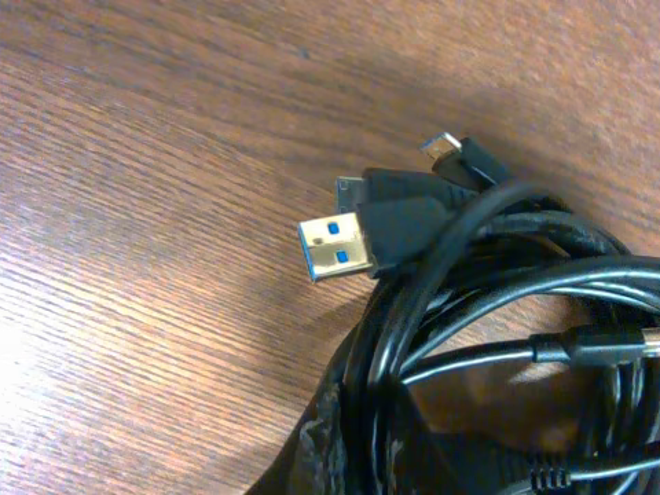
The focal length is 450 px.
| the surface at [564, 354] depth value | 4.7 inches |
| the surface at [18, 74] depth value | 5.6 inches |
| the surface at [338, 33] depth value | 5.5 inches |
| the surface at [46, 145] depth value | 5.6 inches |
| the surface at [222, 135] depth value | 5.6 inches |
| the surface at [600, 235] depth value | 4.6 inches |
